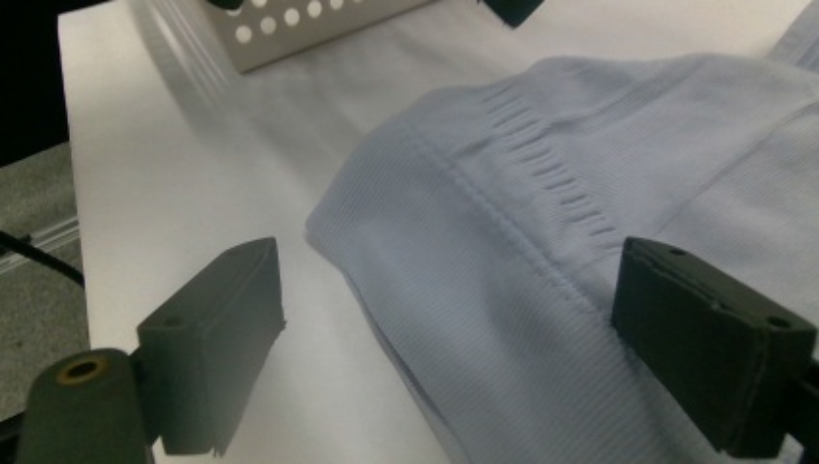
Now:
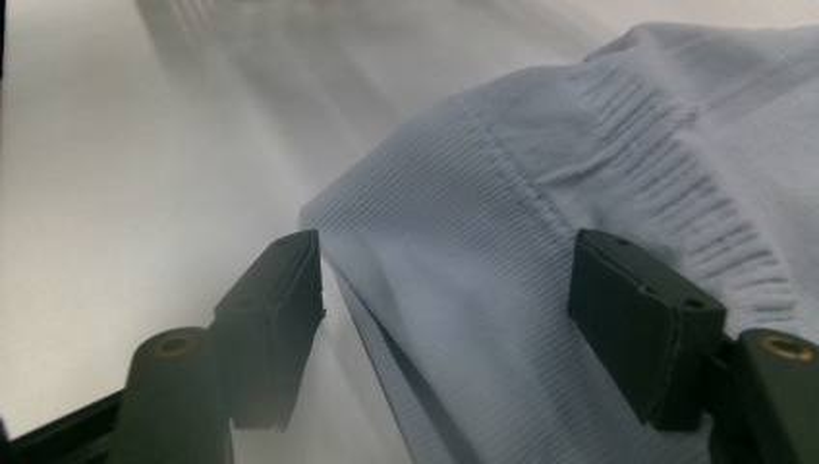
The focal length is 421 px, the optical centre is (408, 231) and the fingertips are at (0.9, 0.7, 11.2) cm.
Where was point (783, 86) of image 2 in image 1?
[647, 97]
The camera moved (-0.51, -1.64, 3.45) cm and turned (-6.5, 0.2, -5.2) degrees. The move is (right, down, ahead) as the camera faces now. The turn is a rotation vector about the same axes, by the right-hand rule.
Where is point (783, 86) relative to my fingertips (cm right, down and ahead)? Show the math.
In image 1: (647, 97)
Lens distortion: small
Corrected for the turn = (647, 97) rotated by (6.5, -0.2, 5.2) degrees = (669, 66)
Disparity in x = 669 - 783 = -114 px
Pixels from centre = 669 - 408 = 261 px
Depth = (focal length * move right - pixels from centre * move ahead) / disparity = (421 * (-0.51) - 261 * 3.45) / (-114) = (-214.71 - 900.45) / (-114) = -1115.16 / (-114) = 9.8 cm
Right of the camera = (x - centre x) * depth / focal length = (783 - 408) * 9.8 / 421 = 8.7 cm
Down from the camera = (y - centre y) * depth / focal length = (86 - 231) * 9.8 / 421 = -3.4 cm
Offset = (right, down, depth) - fingertips = (8.7, -3.4, 9.8) - (0.9, 0.7, 11.2) = (7.8, -4.1, -1.4) cm
Between the fingers? no
